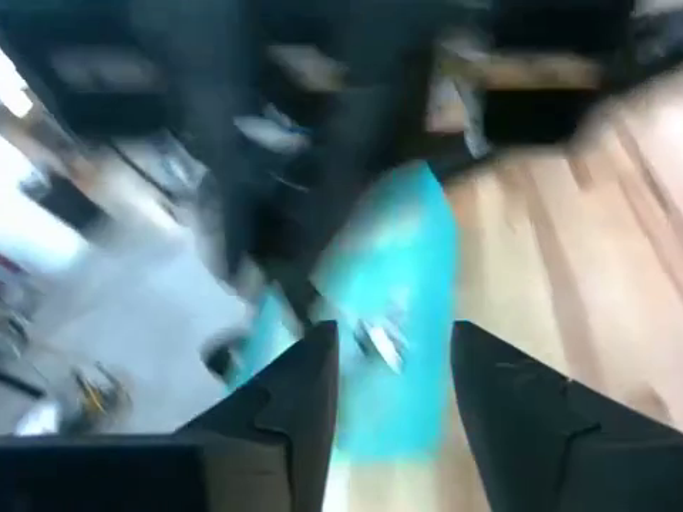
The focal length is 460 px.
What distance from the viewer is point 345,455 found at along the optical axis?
1.190ft

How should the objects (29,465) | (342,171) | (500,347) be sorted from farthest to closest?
(342,171), (500,347), (29,465)

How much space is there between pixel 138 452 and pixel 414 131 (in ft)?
0.388

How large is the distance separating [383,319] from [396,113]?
0.319m

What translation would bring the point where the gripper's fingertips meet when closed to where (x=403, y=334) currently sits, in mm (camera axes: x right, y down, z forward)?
(40, 48, 286)

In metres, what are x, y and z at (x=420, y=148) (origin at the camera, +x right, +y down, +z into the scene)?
(0.025, -0.033, 0.143)

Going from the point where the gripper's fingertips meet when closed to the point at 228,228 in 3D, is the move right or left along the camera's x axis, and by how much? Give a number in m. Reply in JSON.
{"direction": "left", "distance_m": 0.039}

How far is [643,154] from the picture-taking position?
359 mm

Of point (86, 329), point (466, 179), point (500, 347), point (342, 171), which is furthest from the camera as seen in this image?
point (86, 329)

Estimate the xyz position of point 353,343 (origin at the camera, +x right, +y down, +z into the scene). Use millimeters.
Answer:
(12, 83, 437)

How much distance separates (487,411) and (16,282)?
200.71 inches

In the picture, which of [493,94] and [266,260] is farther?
[493,94]

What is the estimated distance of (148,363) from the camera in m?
2.915

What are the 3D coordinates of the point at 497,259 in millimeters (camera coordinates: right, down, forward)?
(133, 3, 389)

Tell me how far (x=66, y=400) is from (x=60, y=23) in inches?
140.26

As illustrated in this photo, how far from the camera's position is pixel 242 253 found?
0.360 ft

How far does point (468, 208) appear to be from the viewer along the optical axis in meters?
0.454

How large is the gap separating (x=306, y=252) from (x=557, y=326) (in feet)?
0.873

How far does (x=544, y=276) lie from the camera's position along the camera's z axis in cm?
34.8

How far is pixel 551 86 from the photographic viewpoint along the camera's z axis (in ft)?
0.457

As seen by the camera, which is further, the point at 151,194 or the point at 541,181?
the point at 151,194

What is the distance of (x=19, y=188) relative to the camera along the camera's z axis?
4.126 m

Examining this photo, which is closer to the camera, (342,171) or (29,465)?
(29,465)

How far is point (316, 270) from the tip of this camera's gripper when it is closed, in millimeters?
25

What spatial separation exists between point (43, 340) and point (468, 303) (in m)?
4.448

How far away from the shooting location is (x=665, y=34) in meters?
0.389

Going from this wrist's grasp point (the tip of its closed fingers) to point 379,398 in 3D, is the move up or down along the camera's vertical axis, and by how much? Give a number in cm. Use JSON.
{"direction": "down", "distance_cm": 9.7}
